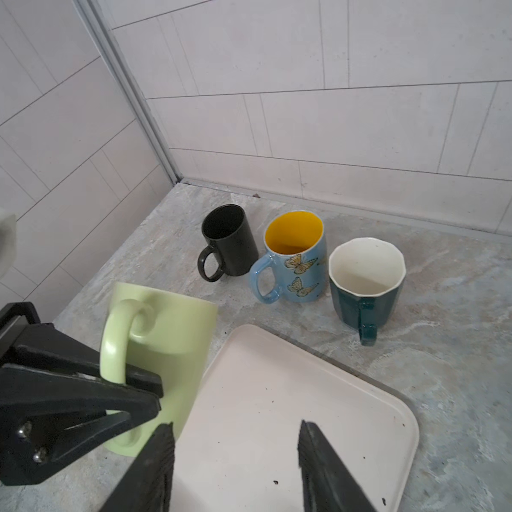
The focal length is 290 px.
Which way, up or down in the image, would the beige tray at (268, 386) have to slide to end up at the teal mug at (368, 267)?
up
Along the camera's axes, how far is it from the teal mug at (368, 267) to the black mug at (234, 248) in each of left/right, up/down and forward/back? Report lengths in inches.
left by 7.0, up by 1.3, forward by 4.4
Do the gripper's fingertips sit more than 20 inches away from the handle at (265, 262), measured in a straight line?
No.
